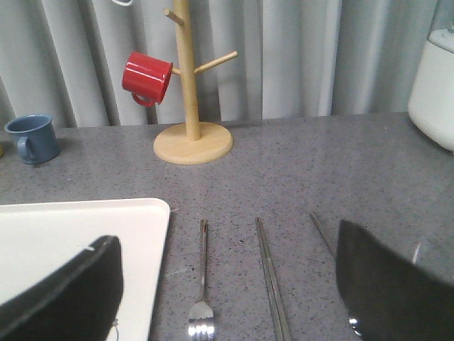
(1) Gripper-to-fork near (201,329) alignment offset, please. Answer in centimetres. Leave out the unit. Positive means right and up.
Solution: [-2.7, -20.1]
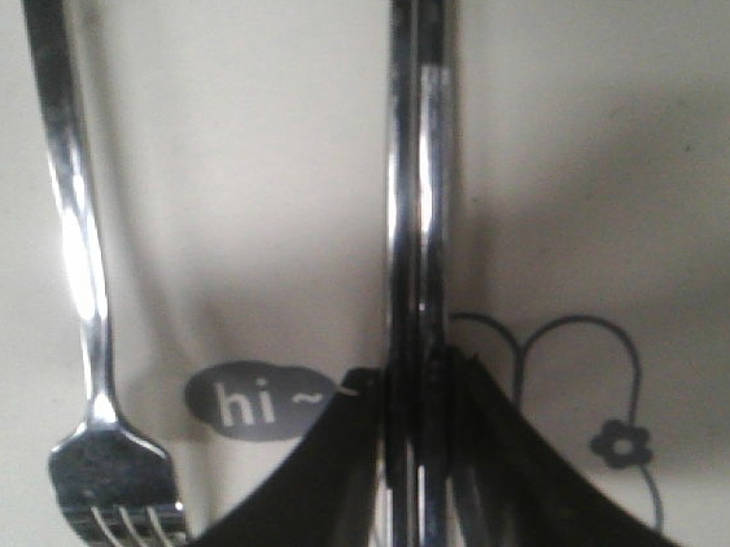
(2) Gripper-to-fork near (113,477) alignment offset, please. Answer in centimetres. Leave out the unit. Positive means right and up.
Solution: [-5.6, -1.0]
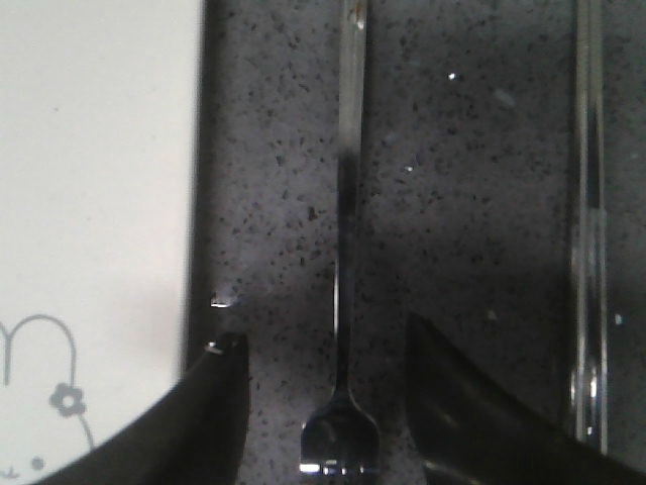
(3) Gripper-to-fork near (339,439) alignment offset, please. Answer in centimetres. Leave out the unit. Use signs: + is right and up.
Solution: [0.3, -4.5]
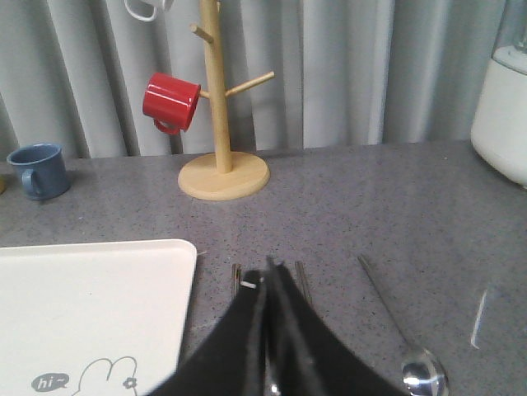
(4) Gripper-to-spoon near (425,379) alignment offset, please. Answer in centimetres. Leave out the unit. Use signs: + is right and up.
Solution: [13.4, -20.1]
